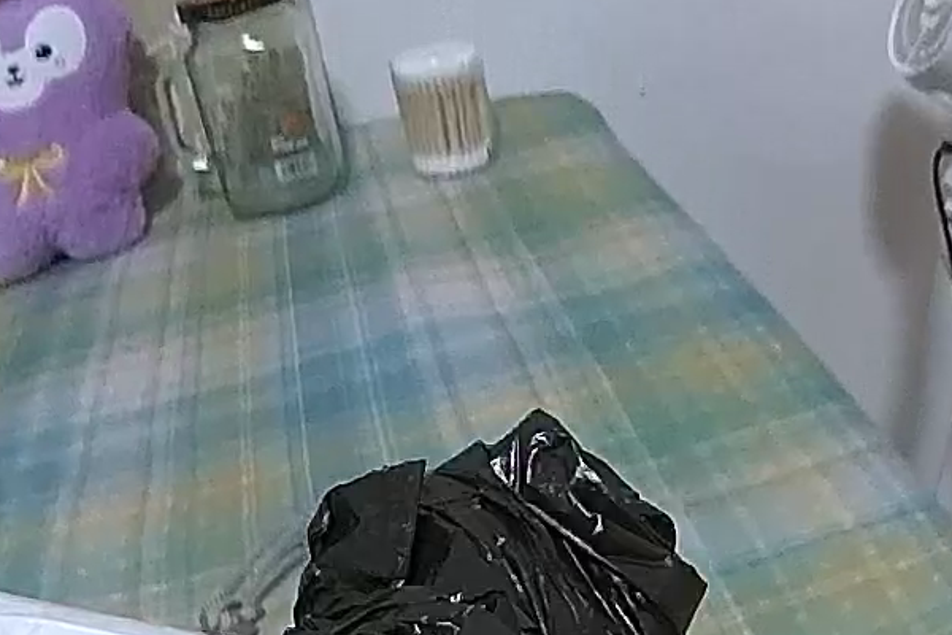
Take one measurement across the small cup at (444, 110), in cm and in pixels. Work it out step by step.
Real span ≈ 8.1 cm
Edges: (431, 44), (458, 173)
Span in the image = √((458 - 431)² + (173 - 44)²) = 132 px
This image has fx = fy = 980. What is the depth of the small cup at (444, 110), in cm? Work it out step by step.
Distance from the camera = focal length × real span / span in the image = 980 × 8.1 / 132 = 60.1 cm
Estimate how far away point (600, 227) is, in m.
0.49
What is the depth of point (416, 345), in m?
0.44
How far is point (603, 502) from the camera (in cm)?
14.6
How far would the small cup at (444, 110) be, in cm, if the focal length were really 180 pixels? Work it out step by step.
Distance from the camera = focal length × real span / span in the image = 180 × 8.1 / 132 = 11.0 cm
